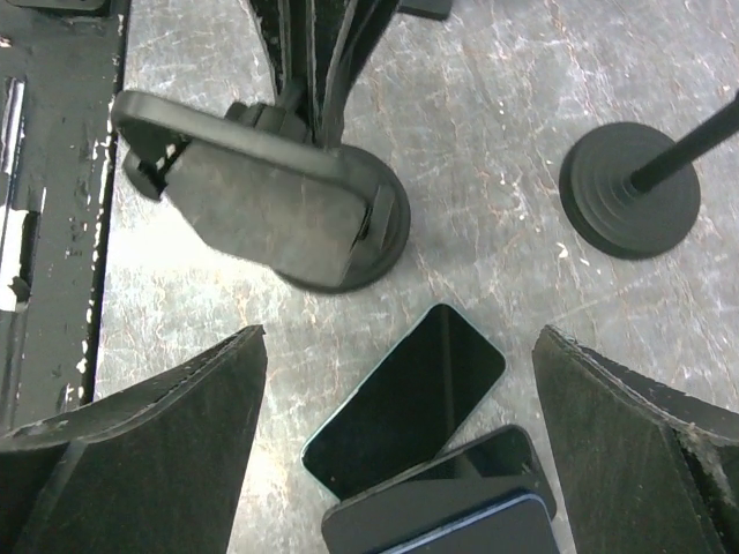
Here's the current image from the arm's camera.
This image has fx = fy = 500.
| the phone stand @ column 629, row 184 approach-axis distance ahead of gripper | 8 in |
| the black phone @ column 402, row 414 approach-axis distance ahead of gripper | 2 in |
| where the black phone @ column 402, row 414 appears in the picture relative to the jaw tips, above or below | Below |
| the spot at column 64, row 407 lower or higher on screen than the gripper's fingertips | Lower |
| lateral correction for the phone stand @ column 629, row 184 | Right |
